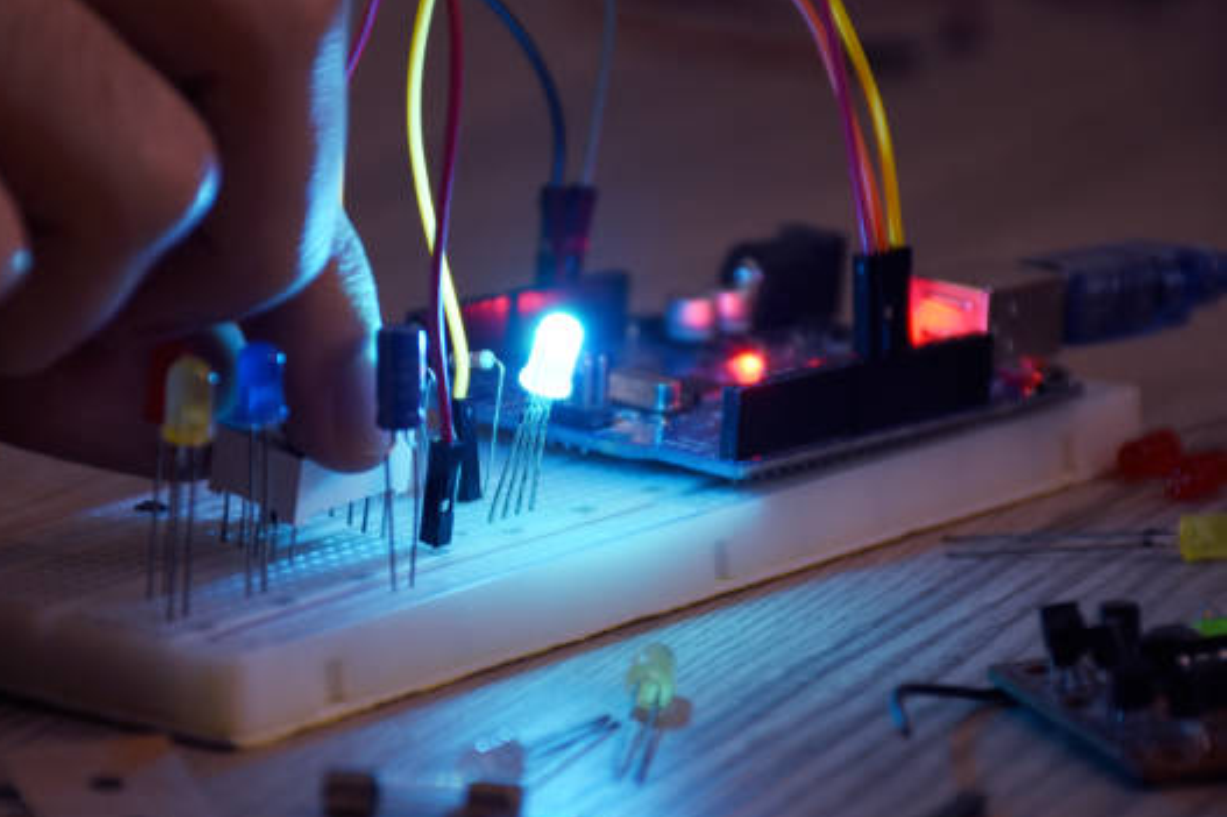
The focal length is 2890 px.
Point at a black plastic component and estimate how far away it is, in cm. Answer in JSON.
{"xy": [855, 399], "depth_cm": 35.1}
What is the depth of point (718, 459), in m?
0.339
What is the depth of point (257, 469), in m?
0.317
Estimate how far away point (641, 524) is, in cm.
32.4
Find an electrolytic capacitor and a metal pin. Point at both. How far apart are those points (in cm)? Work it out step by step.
Electrolytic capacitor: pixel (401, 417), depth ≈ 30.0 cm
Metal pin: pixel (173, 529), depth ≈ 29.7 cm
Offset across the image ≈ 2.6 cm
Depth offset = 30.0 - 29.7 = 0.3 cm
Straight-line distance = √(offset across the image² + depth offset²) = √(2.6² + 0.3²) = 2.6 cm
